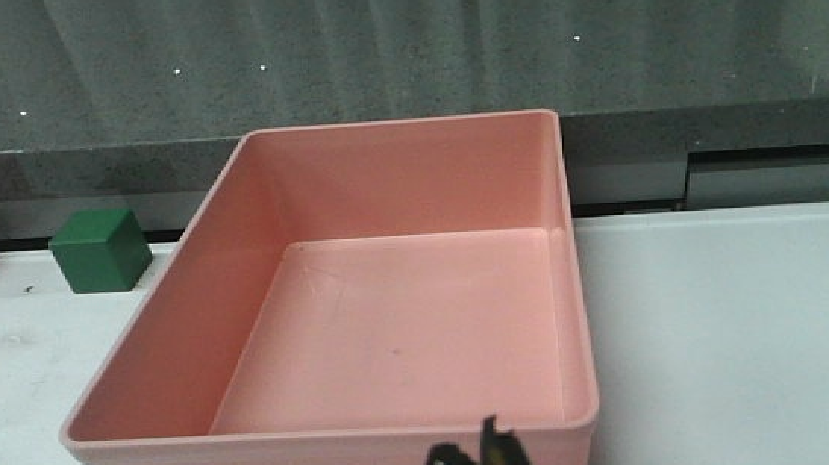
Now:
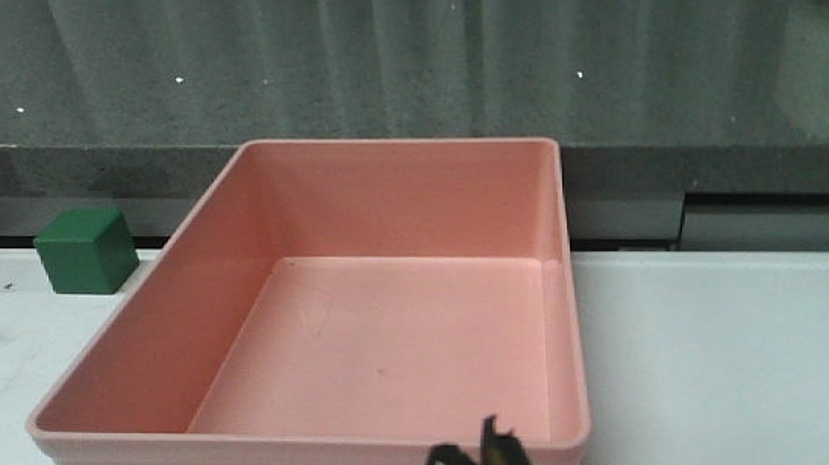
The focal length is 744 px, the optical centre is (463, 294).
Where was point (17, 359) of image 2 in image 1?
[44, 362]
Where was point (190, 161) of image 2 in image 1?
[194, 155]
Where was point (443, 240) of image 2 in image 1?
[449, 216]
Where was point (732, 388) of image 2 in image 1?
[743, 348]
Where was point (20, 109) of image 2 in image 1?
[23, 113]
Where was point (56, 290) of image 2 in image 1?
[74, 290]
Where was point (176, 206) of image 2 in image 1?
[185, 199]
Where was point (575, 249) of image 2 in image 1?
[579, 215]
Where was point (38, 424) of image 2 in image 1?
[70, 435]
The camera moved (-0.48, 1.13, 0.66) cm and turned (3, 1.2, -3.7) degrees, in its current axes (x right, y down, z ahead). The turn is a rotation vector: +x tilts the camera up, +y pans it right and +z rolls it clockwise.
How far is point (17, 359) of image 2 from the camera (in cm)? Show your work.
In image 1: (44, 362)
Lens distortion: small
Without the rotation = (44, 362) rotated by (-3, -1.2, 3.7) degrees = (16, 374)
Parallax in y = 374 - 359 = 15 px
Pixels from centre = 374 - 294 = 80 px
Depth = (focal length * move down - pixels from centre * move ahead) / parallax = (744 * 1.13 - 80 * 0.66) / 15 = (840.72 - 52.8) / 15 = 787.92 / 15 = 52.5 cm
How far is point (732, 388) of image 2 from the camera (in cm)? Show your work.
In image 1: (743, 348)
Lens distortion: small
Without the rotation = (743, 348) rotated by (-3, -1.2, 3.7) degrees = (722, 404)
Parallax in y = 404 - 388 = 16 px
Pixels from centre = 404 - 294 = 110 px
Depth = (focal length * move down - pixels from centre * move ahead) / parallax = (744 * 1.13 - 110 * 0.66) / 16 = (840.72 - 72.6) / 16 = 768.12 / 16 = 48.0 cm
